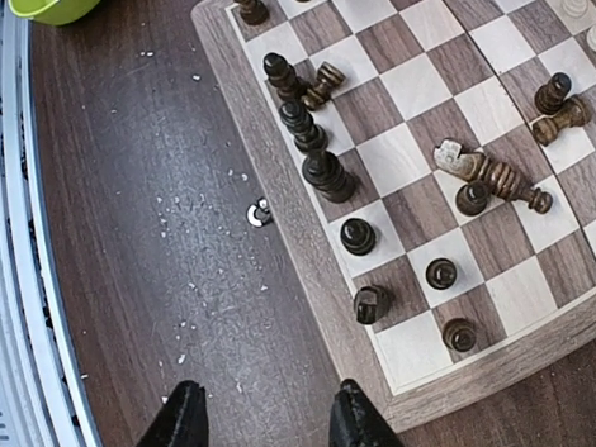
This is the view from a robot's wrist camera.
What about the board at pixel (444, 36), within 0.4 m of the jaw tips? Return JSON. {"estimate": true}
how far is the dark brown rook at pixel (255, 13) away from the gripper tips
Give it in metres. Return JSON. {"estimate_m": 0.219}
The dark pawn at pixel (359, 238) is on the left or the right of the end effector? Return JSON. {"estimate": "right"}
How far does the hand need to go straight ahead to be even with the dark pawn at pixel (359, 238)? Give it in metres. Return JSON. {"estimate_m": 0.100}
